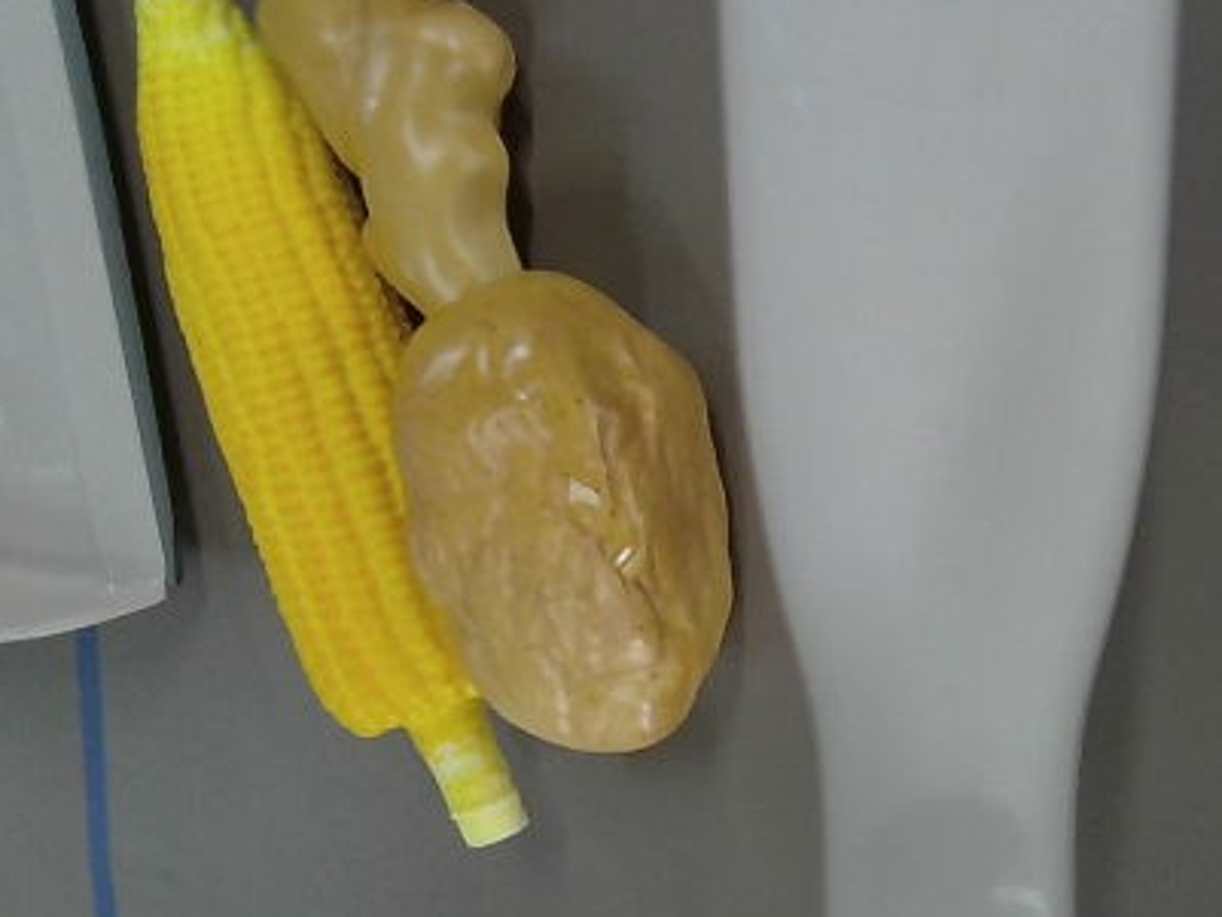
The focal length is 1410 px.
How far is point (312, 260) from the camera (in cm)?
29.4
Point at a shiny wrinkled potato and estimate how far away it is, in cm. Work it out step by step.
Position in the image: (565, 501)
Edges: (533, 271), (599, 751)
Apparent span = sqrt((599 - 533)**2 + (751 - 271)**2) = 485 px
True span ~ 9.2 cm
Depth = focal length * true span / apparent span = 1410 * 9.2 / 485 = 26.7 cm
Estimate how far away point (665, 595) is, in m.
0.261
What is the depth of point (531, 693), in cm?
26.9
